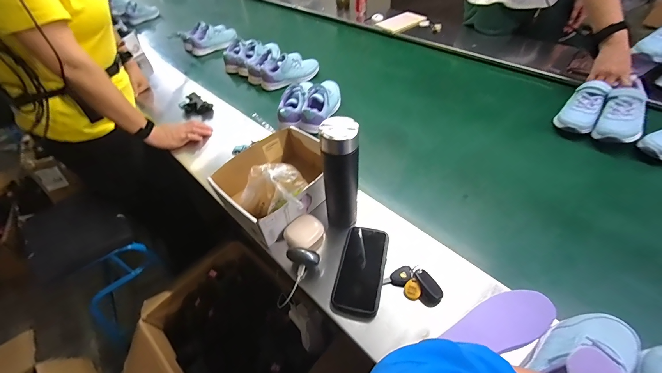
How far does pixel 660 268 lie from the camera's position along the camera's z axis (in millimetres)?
514

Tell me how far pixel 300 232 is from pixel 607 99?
0.823m

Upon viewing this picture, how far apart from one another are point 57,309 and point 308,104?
49.42 inches

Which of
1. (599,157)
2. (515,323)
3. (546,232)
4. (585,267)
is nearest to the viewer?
(515,323)

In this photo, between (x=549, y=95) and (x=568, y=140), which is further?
(x=549, y=95)

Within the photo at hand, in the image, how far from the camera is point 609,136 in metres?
0.684

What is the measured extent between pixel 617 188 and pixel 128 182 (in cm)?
129.5

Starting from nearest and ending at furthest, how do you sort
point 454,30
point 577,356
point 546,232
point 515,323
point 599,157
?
point 577,356, point 515,323, point 546,232, point 599,157, point 454,30

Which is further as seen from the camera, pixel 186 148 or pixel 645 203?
pixel 186 148

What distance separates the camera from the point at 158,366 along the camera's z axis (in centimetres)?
65.9

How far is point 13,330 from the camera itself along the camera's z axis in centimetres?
106.1

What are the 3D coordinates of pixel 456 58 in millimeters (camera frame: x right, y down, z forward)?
(464, -474, 1063)

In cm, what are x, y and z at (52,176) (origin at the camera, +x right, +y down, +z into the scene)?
(-113.2, -4.0, 116.8)

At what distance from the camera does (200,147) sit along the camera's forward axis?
0.812 meters

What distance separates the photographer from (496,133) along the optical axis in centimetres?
73.5

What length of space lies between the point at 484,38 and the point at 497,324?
114.1 centimetres

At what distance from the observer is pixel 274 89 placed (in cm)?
102.0

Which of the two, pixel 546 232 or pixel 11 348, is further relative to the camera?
pixel 11 348

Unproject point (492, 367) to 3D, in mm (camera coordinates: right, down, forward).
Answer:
(149, 167, 265)

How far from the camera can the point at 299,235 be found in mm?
558

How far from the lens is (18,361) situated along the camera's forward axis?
86.0cm

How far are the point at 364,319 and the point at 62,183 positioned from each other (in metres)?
1.399

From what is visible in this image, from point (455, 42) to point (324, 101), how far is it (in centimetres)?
74.0
